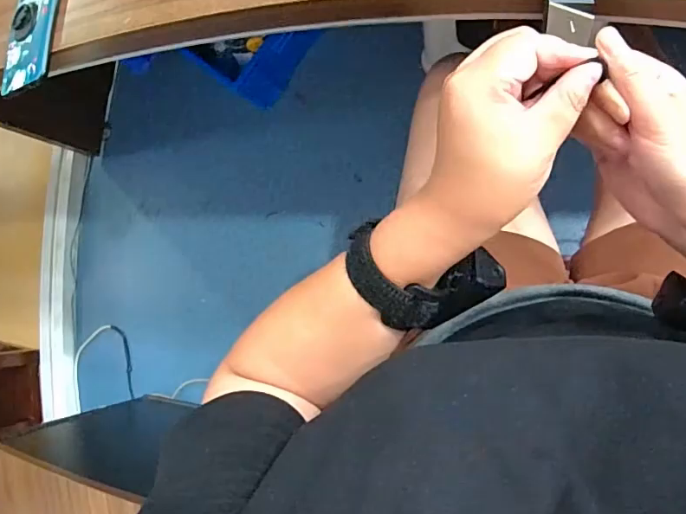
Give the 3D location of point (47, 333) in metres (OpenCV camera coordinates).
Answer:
(-0.811, 0.207, 1.289)

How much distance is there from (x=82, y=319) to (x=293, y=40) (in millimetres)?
895

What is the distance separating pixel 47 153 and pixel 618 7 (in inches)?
70.08

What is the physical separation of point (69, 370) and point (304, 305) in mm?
1215

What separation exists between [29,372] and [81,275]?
34.2cm

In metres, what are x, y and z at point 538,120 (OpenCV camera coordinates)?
(0.092, -0.066, 0.238)

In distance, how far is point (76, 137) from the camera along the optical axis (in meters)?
1.314

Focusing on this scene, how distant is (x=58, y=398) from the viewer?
4.165 feet

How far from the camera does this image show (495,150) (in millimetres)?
244

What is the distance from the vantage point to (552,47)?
22.9 cm

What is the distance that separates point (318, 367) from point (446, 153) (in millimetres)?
156

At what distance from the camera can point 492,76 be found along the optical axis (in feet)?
0.756

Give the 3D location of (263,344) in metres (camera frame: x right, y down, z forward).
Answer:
(-0.054, 0.058, 0.353)

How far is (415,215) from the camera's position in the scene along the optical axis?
0.281 meters

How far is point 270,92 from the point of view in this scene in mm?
1137

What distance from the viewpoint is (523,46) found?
22.9 cm

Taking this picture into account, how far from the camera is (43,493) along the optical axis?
63.8 cm
